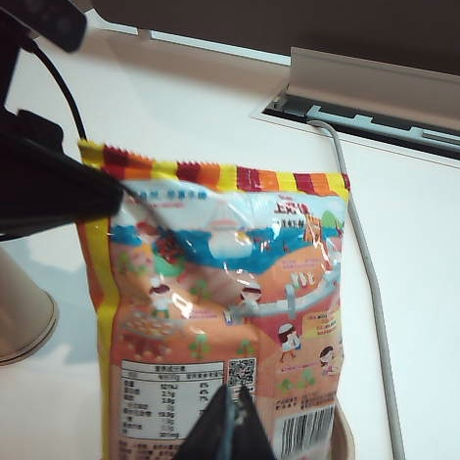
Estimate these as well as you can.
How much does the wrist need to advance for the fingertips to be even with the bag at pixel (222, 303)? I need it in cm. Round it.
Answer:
Close to 8 centimetres.
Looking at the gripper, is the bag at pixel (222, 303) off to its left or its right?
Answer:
Left, as far as I can tell.
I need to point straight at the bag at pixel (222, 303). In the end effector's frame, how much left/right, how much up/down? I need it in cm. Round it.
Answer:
It's 1 centimetre left and 4 centimetres down in the gripper's frame.
